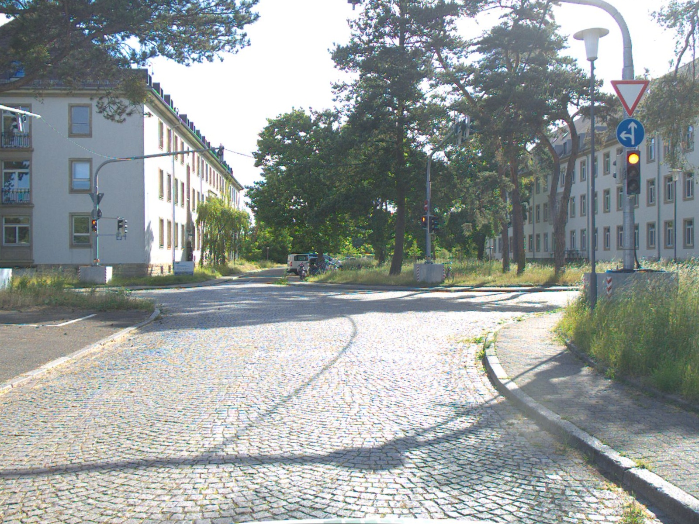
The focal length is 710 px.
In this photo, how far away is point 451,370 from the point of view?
32.9 ft

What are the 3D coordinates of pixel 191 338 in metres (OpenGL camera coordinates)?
(-3.04, -1.41, -13.58)

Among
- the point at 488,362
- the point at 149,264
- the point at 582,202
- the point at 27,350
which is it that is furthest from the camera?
the point at 582,202

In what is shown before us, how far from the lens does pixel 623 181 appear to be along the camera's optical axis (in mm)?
65623

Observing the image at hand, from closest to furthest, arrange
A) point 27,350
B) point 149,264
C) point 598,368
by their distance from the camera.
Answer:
point 598,368
point 27,350
point 149,264

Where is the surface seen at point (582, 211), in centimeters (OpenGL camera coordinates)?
(2488, 513, -7569)

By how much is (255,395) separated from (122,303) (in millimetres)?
12681

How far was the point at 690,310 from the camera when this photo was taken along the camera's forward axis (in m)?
8.88

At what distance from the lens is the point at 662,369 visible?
7359 millimetres

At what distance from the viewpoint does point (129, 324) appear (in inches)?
646

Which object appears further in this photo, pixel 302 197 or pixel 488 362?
pixel 302 197

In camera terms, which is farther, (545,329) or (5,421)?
(545,329)

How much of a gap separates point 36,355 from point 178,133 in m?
50.0

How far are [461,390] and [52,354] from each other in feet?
22.7

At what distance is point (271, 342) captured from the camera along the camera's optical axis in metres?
12.8

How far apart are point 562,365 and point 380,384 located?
2.67m

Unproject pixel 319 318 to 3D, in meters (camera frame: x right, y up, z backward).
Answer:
(-0.74, -1.33, -17.33)

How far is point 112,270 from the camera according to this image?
125 feet

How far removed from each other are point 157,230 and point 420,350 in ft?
136

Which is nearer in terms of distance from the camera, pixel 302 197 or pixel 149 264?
pixel 149 264

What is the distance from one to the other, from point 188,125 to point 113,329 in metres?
55.8

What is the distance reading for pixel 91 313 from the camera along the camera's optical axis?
18.5 m

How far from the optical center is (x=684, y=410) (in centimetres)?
663
